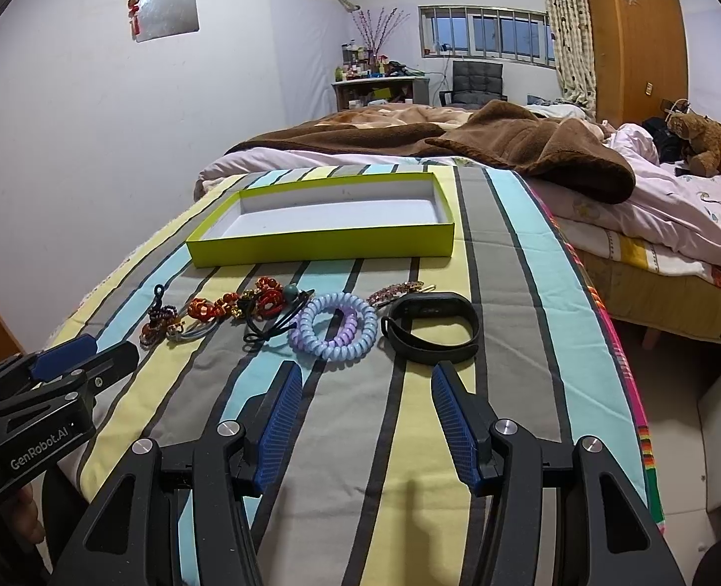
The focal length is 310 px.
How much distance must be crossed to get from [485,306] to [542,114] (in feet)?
7.808

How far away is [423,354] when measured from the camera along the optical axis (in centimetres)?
18.2

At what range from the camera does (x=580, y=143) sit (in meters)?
0.457

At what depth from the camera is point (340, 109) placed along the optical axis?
92.27 inches

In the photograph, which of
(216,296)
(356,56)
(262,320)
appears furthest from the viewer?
(356,56)

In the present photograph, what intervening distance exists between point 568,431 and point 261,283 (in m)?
0.248

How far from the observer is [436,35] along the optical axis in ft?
6.357

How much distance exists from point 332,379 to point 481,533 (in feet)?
0.410

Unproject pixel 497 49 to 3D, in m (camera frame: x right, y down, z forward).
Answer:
(1.173, -2.098, 1.815)

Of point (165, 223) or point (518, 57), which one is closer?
point (165, 223)

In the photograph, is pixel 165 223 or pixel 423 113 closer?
pixel 423 113

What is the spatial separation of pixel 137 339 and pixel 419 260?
0.908 feet

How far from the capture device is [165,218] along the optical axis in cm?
125.5

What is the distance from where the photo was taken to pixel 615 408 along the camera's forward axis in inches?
5.10

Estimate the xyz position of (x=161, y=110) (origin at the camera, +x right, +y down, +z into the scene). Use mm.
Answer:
(-948, -863, 1030)

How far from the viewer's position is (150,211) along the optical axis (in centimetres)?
116.6

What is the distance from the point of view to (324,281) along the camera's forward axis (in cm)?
26.6

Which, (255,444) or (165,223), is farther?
(165,223)

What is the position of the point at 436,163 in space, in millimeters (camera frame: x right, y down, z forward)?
(165, -282, 610)

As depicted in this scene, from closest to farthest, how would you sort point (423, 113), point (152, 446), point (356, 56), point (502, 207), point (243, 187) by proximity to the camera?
1. point (152, 446)
2. point (502, 207)
3. point (243, 187)
4. point (423, 113)
5. point (356, 56)

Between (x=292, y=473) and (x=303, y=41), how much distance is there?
8.415 feet

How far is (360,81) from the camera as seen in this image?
2.137 metres

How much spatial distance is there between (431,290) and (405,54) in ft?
9.428
